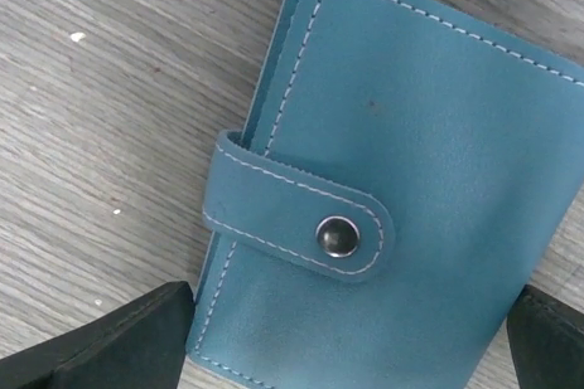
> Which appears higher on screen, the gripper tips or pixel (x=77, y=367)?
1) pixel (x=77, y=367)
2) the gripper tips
2)
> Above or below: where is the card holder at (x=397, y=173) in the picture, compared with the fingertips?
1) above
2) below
1)
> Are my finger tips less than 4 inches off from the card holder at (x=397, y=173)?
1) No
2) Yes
2)
